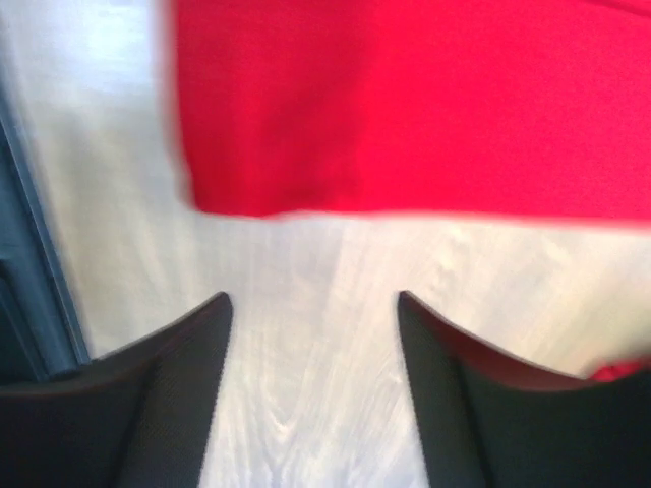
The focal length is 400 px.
Prompt: is it lined up with the red cloth @ (507, 107) within 5 cm or not
Options: Yes | No
Response: No

